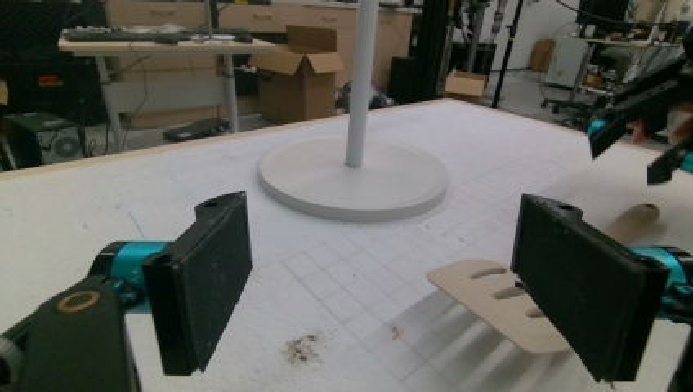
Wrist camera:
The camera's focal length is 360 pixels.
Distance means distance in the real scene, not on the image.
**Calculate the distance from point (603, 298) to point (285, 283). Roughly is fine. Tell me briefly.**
Somewhere around 0.2 metres.

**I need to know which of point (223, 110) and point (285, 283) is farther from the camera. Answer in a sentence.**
Point (223, 110) is the more distant one.

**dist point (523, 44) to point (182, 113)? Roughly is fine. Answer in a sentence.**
I get 4.8 metres.

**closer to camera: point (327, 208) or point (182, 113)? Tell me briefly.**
Going with point (327, 208).

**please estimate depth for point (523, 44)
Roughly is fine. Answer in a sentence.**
Its depth is about 5.0 metres.

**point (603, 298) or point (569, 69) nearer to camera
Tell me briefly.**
Should be point (603, 298).

